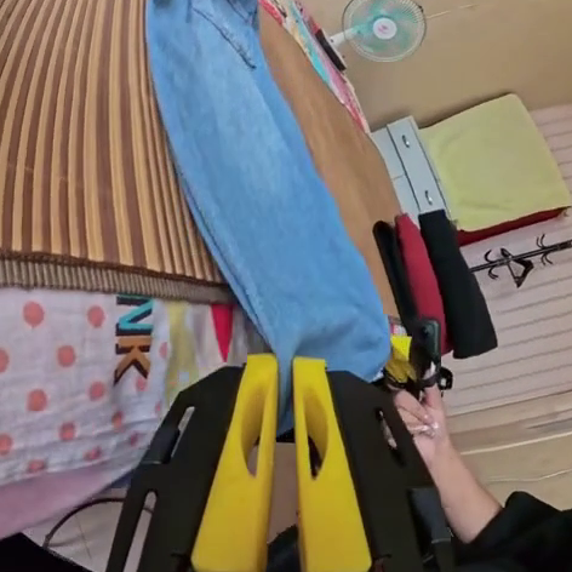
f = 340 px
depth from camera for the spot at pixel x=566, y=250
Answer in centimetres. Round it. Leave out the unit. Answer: 231
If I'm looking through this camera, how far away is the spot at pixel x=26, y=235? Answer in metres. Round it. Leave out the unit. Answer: 0.14
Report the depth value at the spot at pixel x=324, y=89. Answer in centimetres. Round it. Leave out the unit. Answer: 112
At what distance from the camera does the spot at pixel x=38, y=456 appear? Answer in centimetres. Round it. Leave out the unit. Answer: 13
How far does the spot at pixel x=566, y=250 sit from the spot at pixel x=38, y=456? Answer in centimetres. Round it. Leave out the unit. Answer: 331
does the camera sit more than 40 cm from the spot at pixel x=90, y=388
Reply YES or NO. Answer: NO
